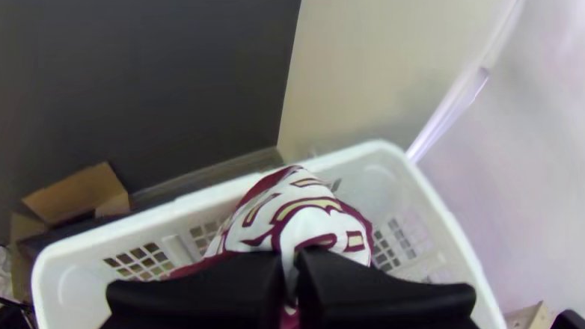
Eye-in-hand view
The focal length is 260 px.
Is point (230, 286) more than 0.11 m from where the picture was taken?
nope
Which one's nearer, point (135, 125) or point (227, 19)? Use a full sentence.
Of point (135, 125) and point (227, 19), the camera is closer to point (227, 19).
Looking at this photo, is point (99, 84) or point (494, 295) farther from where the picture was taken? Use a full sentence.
Given point (99, 84) and point (494, 295), the farther one from the lens is point (99, 84).
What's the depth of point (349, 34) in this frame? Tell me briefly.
The camera's distance to point (349, 34) comes out to 0.611 m.
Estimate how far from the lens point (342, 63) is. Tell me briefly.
The camera's distance to point (342, 63) comes out to 0.681 m.
